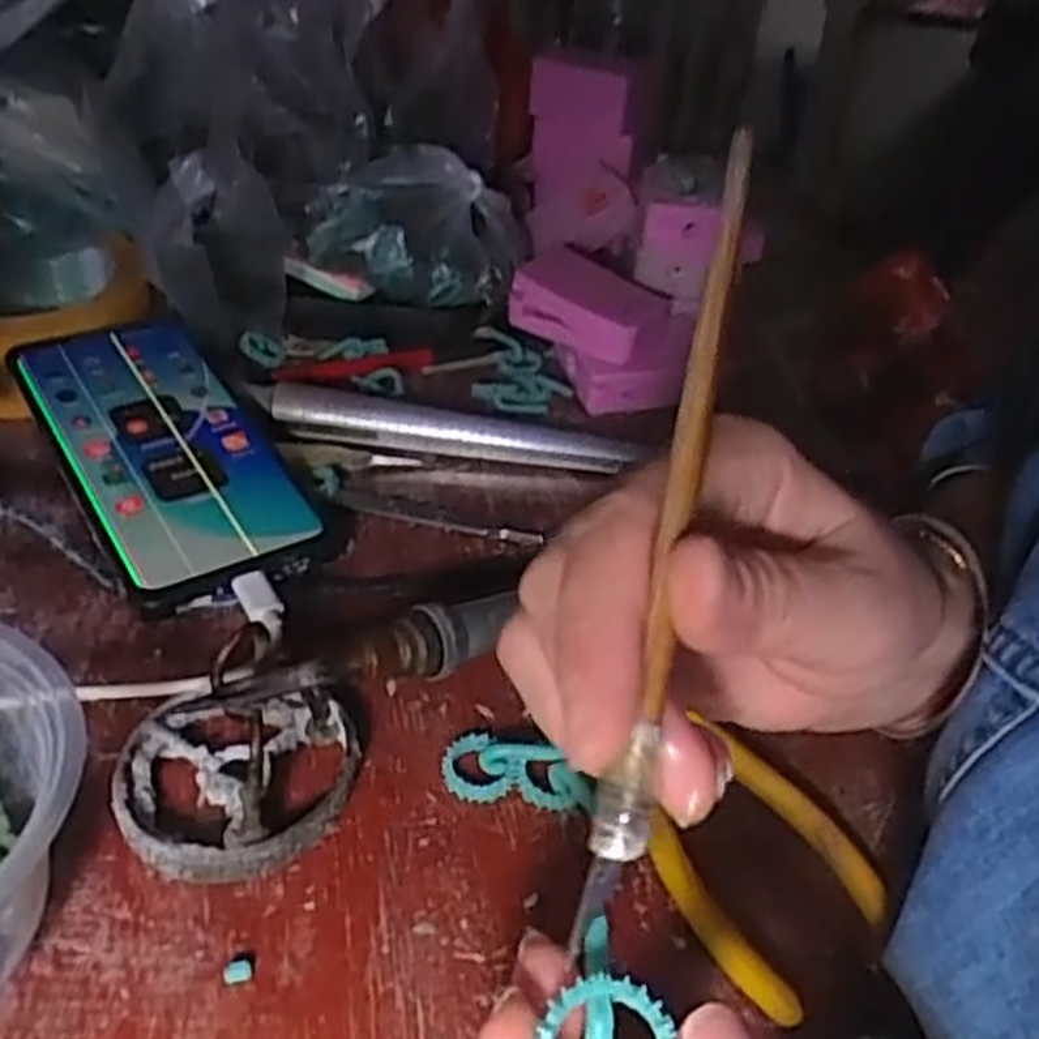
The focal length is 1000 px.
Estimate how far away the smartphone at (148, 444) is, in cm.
39.1
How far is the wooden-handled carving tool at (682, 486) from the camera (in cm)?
18.3
